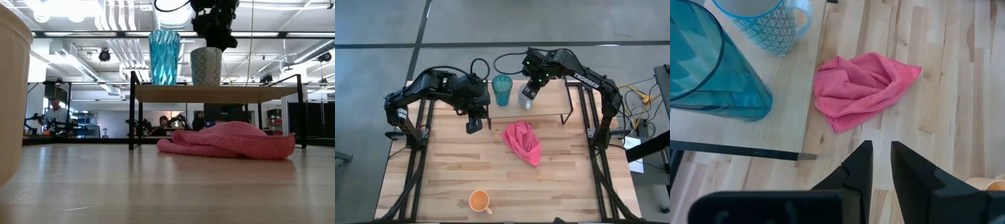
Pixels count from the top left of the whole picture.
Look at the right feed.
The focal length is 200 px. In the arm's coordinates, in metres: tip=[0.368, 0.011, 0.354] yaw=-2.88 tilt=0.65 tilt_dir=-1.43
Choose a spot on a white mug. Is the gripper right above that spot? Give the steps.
White mug: pixel (765, 25)
Going straight down, the gripper lands at: (854, 169)
Error right in the picture ≈ -0.122 m
Error up in the picture ≈ 0.161 m
Picture right, in the arm's axes = (cos(yaw), sin(yaw)) = (cos(-2.88), sin(-2.88)) = (-0.966, -0.259)
Picture up, in the arm's axes = (-sin(yaw), cos(yaw)) = (0.259, -0.966)
Move = error right × picture right + error up × picture up = -0.122 × (-0.966, -0.259) + 0.161 × (0.259, -0.966) = (0.160, -0.124) m
Goal = tip + move = (0.368, 0.011) + (0.160, -0.124) = (0.528, -0.113) m
Length of the move = √(0.160² + (-0.124)²) = 0.202 m
Lined up (within 0.02 m)? 0.202 ≥ 0.02, so no
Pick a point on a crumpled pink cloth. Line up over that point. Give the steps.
Crumpled pink cloth: pixel (862, 90)
Going straight down, the gripper lands at: (854, 169)
Error right in the picture ≈ 0.014 m
Error up in the picture ≈ 0.169 m
Picture right, in the arm's axes = (cos(yaw), sin(yaw)) = (cos(-2.88), sin(-2.88)) = (-0.966, -0.259)
Picture up, in the arm's axes = (-sin(yaw), cos(yaw)) = (0.259, -0.966)
Move = error right × picture right + error up × picture up = 0.014 × (-0.966, -0.259) + 0.169 × (0.259, -0.966) = (0.030, -0.167) m
Goal = tip + move = (0.368, 0.011) + (0.030, -0.167) = (0.398, -0.156) m
Length of the move = √(0.030² + (-0.167)²) = 0.170 m
Lined up before the move (within 0.02 m)? 0.170 ≥ 0.02, so no
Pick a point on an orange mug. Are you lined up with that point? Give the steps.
Orange mug: pixel (999, 182)
Going straight down, the gripper lands at: (854, 169)
Error right in the picture ≈ 0.274 m
Error up in the picture ≈ -0.026 m
Picture right, in the arm's axes = (cos(yaw), sin(yaw)) = (cos(-2.88), sin(-2.88)) = (-0.966, -0.259)
Picture up, in the arm's axes = (-sin(yaw), cos(yaw)) = (0.259, -0.966)
Move = error right × picture right + error up × picture up = 0.274 × (-0.966, -0.259) + (-0.026) × (0.259, -0.966) = (-0.271, -0.046) m
Goal = tip + move = (0.368, 0.011) + (-0.271, -0.046) = (0.097, -0.035) m
Length of the move = √((-0.271)² + (-0.046)²) = 0.275 m
Lined up (within 0.02 m)? 0.275 ≥ 0.02, so no
